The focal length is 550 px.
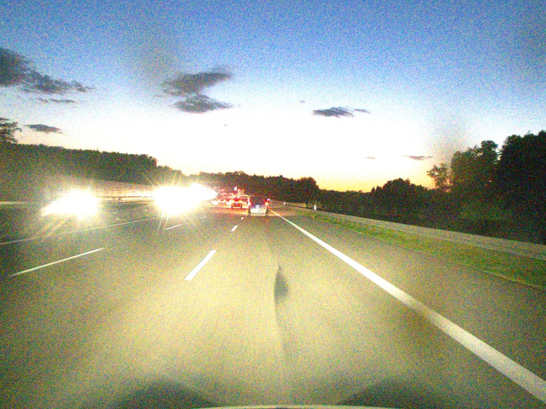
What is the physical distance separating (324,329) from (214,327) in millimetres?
1357

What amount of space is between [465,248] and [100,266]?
40.4ft

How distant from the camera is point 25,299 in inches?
329

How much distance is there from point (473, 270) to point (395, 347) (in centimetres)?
813

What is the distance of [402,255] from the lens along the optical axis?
16822mm

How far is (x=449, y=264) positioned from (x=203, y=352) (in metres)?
10.3

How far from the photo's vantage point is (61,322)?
6.82 meters

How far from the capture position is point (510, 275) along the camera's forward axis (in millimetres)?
12353

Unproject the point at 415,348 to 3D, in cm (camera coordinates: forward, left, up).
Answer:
(594, -154, -148)

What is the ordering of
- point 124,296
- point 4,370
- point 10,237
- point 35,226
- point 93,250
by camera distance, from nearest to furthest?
point 4,370
point 124,296
point 93,250
point 10,237
point 35,226

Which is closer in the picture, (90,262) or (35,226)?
(90,262)

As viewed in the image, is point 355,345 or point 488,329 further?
point 488,329

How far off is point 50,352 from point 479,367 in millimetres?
4204

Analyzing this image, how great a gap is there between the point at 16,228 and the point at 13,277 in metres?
12.8

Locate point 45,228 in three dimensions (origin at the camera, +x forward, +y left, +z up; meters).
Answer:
(25.03, 10.32, -1.03)

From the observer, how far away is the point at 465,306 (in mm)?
8544

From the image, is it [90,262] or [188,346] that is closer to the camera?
[188,346]

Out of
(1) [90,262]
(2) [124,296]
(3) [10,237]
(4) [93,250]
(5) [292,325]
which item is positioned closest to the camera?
(5) [292,325]

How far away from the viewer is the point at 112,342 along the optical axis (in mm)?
5942

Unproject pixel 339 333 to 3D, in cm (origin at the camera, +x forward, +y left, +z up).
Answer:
(653, -79, -146)

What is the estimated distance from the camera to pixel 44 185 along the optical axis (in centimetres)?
7598

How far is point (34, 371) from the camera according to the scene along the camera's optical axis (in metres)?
4.95

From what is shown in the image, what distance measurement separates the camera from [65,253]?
50.5ft
